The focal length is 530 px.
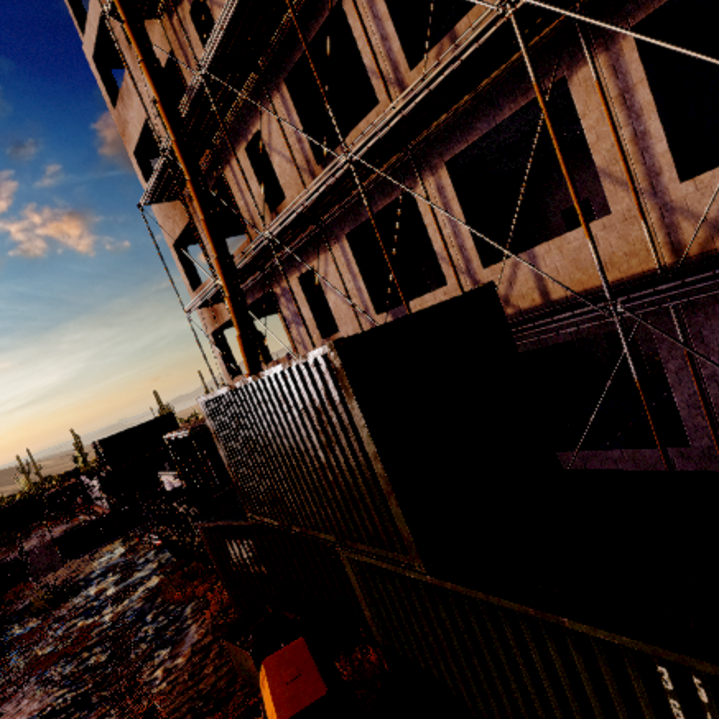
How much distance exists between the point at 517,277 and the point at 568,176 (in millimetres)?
3386

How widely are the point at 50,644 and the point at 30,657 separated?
22.7 inches

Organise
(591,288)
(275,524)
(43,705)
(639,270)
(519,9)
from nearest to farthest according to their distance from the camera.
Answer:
(519,9), (639,270), (591,288), (275,524), (43,705)

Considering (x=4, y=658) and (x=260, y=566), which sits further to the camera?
(x=4, y=658)

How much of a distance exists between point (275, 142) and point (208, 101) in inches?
75.9

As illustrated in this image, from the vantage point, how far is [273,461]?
8.33 meters

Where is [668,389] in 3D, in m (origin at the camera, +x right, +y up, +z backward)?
(9.09, -0.87, -14.39)

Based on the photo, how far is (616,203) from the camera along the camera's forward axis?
305 inches

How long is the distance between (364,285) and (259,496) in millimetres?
6244

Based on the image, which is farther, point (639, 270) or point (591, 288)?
point (591, 288)

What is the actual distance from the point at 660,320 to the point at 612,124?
300 cm

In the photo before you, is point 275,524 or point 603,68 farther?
point 275,524

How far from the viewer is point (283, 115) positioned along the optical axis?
14042 millimetres

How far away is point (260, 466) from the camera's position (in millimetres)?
8989

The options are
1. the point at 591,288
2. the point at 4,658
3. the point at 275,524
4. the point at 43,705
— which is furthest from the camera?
the point at 4,658

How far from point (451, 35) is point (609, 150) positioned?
3.65m

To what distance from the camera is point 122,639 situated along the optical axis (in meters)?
15.1

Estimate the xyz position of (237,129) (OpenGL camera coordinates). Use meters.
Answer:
(-3.42, 6.69, -16.11)

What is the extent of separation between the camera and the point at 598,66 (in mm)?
7365

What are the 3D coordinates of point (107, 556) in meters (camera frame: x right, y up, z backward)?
(-11.45, -9.20, -25.86)

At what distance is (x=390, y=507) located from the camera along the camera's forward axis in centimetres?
558

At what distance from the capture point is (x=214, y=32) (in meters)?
12.0

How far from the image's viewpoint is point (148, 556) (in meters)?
22.9
